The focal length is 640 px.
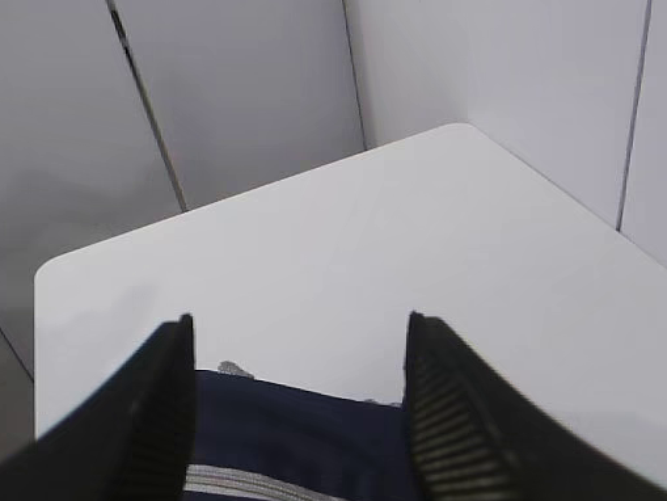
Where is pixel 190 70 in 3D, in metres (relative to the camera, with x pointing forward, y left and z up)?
(1.111, 0.252, 0.318)

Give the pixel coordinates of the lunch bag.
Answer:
(300,442)

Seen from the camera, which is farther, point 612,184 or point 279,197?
point 279,197

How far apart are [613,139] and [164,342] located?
0.622 metres

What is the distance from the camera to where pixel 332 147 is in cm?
133.6

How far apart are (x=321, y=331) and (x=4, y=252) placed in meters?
0.763

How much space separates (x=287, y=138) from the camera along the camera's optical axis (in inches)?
50.28

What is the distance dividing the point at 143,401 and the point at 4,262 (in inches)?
47.59

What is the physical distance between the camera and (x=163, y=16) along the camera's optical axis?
1041mm

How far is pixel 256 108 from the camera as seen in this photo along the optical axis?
121.0 cm

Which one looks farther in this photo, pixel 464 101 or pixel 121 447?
pixel 464 101

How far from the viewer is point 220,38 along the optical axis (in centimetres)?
110.5

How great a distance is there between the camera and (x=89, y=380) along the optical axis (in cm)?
64.6

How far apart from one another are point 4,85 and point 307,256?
23.89 inches

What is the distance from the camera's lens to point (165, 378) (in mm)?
96

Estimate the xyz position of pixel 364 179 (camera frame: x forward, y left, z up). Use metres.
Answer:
(0.861, -0.042, 0.096)

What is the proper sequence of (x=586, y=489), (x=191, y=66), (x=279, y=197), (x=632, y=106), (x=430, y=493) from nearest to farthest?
(x=586, y=489) → (x=430, y=493) → (x=632, y=106) → (x=279, y=197) → (x=191, y=66)

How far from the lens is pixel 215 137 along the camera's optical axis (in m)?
1.205
